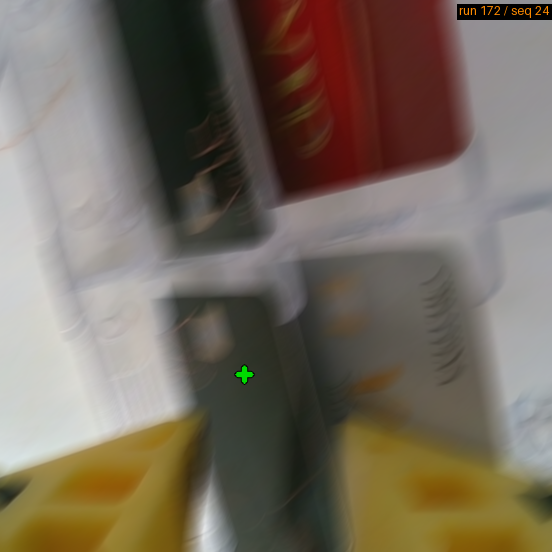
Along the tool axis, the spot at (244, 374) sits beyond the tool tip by 9 millimeters.
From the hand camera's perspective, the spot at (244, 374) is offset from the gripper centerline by 9 millimeters up.
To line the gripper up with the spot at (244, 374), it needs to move 6 millimeters to the left.
